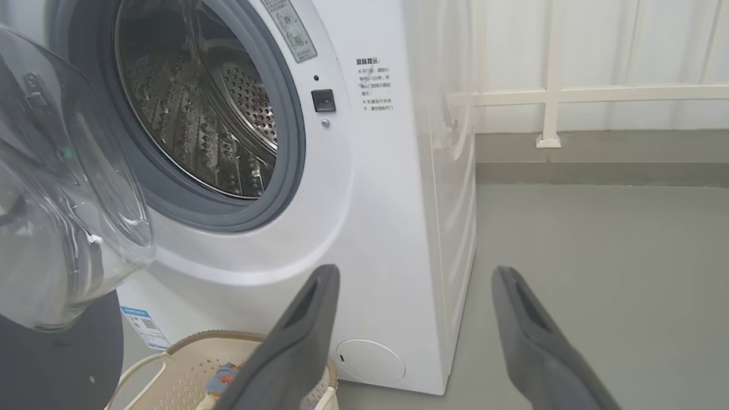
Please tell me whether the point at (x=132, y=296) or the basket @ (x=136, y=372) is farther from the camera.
point at (x=132, y=296)

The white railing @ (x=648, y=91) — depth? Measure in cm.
109.0

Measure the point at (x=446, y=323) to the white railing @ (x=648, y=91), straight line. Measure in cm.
102.5

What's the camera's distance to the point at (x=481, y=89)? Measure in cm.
125.0

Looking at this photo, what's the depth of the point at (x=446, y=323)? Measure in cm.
55.5

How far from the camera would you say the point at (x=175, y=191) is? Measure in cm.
60.3

